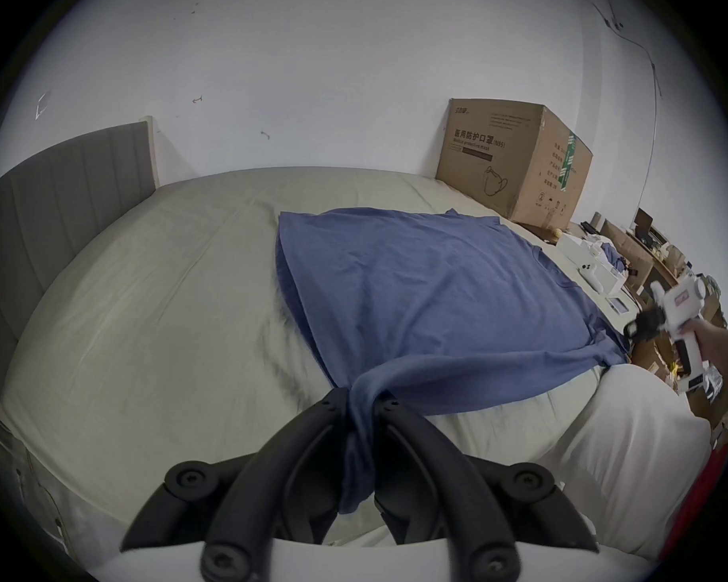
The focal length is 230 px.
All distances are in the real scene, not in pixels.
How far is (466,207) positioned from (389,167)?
0.562 m

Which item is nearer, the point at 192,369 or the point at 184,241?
the point at 192,369

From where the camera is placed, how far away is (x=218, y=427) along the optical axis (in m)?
0.133

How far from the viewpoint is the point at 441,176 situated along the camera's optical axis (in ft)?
3.708

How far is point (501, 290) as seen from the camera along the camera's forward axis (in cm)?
29.7

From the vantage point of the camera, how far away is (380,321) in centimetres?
23.3

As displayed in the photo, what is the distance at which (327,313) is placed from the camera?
23.5 cm

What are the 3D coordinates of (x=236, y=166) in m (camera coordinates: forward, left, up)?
(0.858, 0.602, 0.599)

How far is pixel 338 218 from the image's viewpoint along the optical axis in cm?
41.8

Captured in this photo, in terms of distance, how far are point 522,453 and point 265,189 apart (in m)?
0.782

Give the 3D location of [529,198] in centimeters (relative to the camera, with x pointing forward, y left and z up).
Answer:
(68.4, -64.9, 36.5)

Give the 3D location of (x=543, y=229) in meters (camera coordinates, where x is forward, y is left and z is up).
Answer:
(0.785, -0.810, 0.278)

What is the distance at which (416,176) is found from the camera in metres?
1.051

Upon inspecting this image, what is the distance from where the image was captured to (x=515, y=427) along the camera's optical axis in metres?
0.162

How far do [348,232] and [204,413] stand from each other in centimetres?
33.6

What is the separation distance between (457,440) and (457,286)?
0.662 feet

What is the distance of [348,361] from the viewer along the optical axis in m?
0.197

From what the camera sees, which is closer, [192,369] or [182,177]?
[192,369]

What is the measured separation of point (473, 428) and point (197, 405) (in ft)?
0.797

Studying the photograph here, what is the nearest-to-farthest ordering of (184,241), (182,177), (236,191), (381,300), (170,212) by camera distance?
(381,300), (184,241), (170,212), (236,191), (182,177)

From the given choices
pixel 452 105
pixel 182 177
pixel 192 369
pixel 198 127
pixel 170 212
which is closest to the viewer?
pixel 192 369

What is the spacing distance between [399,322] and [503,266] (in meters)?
0.266

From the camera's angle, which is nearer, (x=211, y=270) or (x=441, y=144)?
(x=211, y=270)
